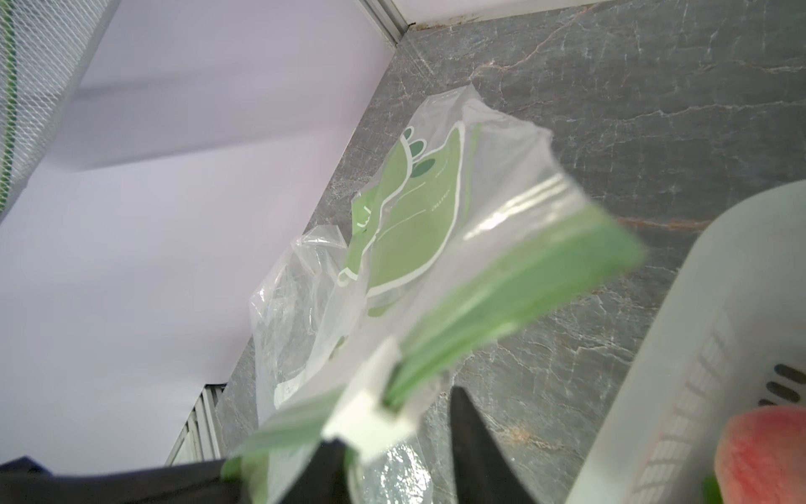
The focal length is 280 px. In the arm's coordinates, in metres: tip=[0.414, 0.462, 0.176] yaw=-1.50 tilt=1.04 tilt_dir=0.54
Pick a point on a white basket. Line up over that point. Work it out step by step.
White basket: pixel (720, 359)
Where the gripper would land: (537, 393)
Error right in the image ~ 0.093 m
Error up in the image ~ 0.015 m
Image right, in the arm's axes = (cos(yaw), sin(yaw)) = (cos(-1.50), sin(-1.50)) = (0.071, -0.997)
Image up, in the arm's axes = (-sin(yaw), cos(yaw)) = (0.997, 0.071)
Move = error right * image right + error up * image up = 0.093 * (0.071, -0.997) + 0.015 * (0.997, 0.071) = (0.022, -0.092) m
New position = tip + move = (0.414, 0.462) + (0.022, -0.092) = (0.436, 0.370) m
Distance to move = sqrt(0.022**2 + (-0.092)**2) = 0.095 m
Lined up before moving (within 0.02 m)? 0.095 >= 0.02, so no
